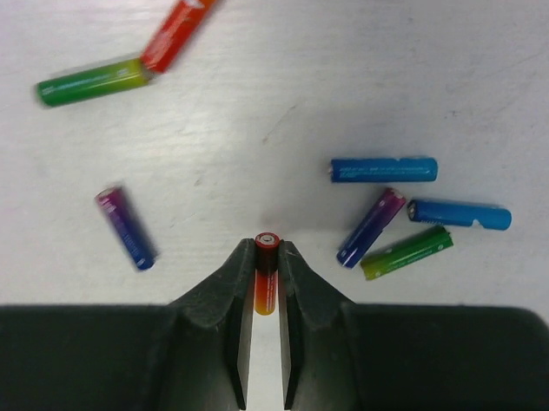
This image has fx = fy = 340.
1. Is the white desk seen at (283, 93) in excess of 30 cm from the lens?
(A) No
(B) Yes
A
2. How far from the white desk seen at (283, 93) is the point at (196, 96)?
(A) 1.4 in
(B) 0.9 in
A
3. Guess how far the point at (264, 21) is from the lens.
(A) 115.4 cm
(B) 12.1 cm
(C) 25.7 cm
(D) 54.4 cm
B
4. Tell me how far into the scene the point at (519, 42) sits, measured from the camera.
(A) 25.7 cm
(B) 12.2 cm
B
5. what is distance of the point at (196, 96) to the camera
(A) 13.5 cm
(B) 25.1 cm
A
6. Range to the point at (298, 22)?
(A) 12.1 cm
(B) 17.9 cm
A
